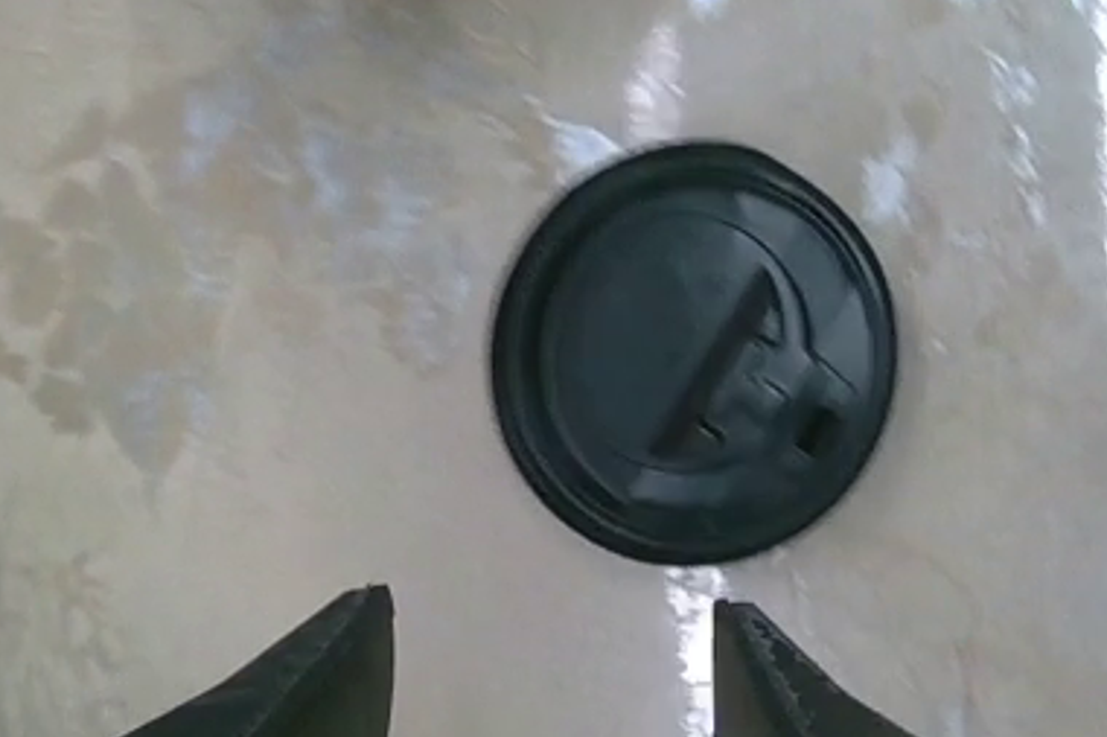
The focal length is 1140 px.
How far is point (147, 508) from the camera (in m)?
0.303
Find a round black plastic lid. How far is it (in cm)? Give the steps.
Position in the image: (694, 348)
Opposite edges: (694, 147), (694, 563)
Size in pixels = 563 - 147 = 416 px
Physical size ≈ 9.4 cm
Distance = focal length × physical size / size in pixels = 1140 × 9.4 / 416 = 25.8 cm
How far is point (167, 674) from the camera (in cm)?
30.6
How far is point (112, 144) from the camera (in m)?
0.296
